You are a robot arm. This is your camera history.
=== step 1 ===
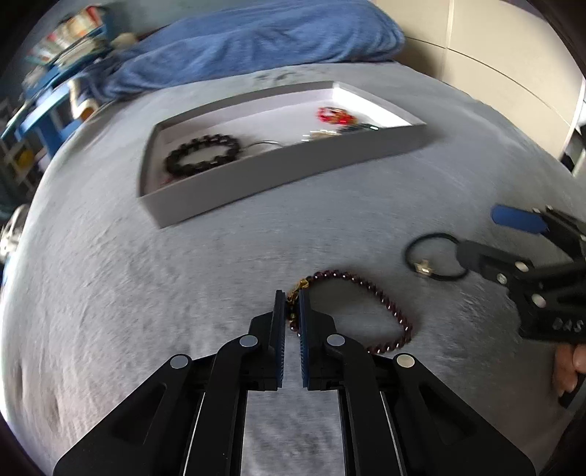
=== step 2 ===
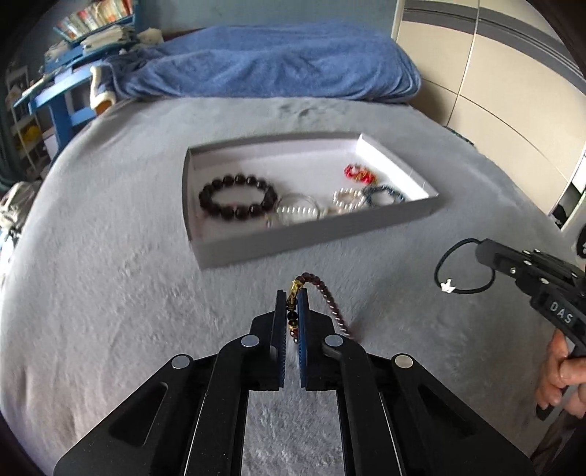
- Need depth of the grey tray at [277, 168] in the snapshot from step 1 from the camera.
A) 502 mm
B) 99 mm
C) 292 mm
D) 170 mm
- D)
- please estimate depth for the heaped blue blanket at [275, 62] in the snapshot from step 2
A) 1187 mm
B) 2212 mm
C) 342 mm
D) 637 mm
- D)
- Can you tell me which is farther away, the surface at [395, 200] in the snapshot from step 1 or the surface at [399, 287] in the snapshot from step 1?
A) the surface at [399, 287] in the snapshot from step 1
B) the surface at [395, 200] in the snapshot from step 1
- B)
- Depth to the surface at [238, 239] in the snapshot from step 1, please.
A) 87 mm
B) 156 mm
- B)
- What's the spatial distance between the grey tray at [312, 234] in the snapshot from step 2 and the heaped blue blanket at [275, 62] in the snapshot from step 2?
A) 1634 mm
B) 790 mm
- B)
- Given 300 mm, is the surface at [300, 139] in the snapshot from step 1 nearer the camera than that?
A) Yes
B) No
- A)
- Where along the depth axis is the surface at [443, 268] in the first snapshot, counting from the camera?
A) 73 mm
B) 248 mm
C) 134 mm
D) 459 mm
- C)
